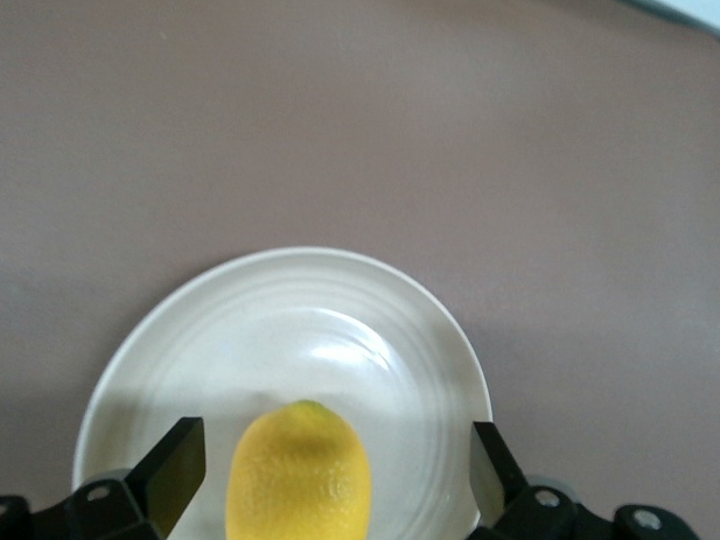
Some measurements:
<question>Find the beige-cream plate. Give the pixel, then the depth in millimeters.</question>
<answer>x=340, y=315, 237 mm</answer>
<question>camera to point x=593, y=50 distance pls
Give it in millimeters. Just the number.</question>
<answer>313</answer>
<question>So how far is point x=489, y=92 from the yellow lemon at x=299, y=477? Give it in millimeters. Just the number.</question>
<answer>246</answer>
<question>Let me check the distance from point x=41, y=506 to point x=148, y=207. Give it in millimeters. Just the number.</question>
<answer>141</answer>
